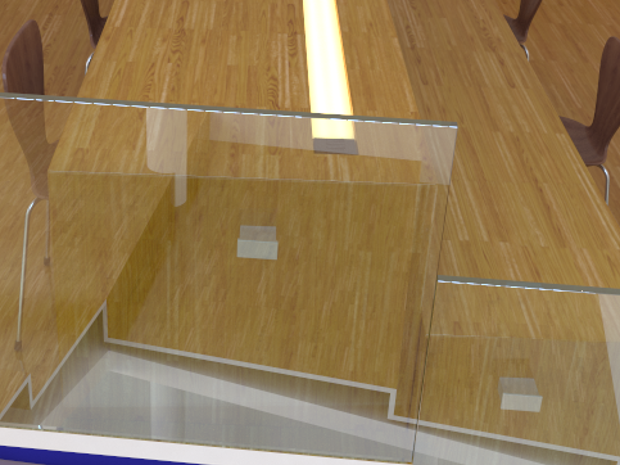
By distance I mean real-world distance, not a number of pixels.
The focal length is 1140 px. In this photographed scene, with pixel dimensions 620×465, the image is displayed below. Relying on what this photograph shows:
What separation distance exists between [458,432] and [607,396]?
12.0 inches

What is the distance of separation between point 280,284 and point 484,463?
1.97 ft

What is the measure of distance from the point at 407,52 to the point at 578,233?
126cm

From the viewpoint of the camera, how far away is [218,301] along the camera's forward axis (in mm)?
2253

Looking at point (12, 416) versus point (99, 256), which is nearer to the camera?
point (99, 256)

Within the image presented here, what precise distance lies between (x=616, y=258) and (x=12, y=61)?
144 cm

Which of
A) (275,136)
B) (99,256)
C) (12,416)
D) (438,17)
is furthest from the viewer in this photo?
(438,17)

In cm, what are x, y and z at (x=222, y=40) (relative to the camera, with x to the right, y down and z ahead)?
(-22, -48, 289)

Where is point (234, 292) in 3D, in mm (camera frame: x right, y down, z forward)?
(-150, 118, 2240)

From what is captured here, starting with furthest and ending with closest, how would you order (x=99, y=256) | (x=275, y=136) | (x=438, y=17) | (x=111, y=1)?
(x=111, y=1)
(x=438, y=17)
(x=99, y=256)
(x=275, y=136)

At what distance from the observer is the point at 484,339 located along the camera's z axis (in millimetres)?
2262

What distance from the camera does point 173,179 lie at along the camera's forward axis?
2.13 metres

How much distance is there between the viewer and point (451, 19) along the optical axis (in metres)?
4.14

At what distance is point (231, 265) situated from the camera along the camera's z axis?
2211mm

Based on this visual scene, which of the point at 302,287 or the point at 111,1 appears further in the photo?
the point at 111,1

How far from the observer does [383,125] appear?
2.06m

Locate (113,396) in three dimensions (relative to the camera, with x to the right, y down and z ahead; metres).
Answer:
(-0.42, 0.35, 2.38)

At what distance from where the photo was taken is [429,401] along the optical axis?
2339mm

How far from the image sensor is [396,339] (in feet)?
7.46

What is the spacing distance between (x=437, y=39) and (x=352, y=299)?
1.92m

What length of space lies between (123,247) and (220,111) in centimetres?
35

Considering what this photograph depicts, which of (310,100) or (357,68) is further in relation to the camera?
(357,68)

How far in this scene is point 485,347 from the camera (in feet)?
7.45
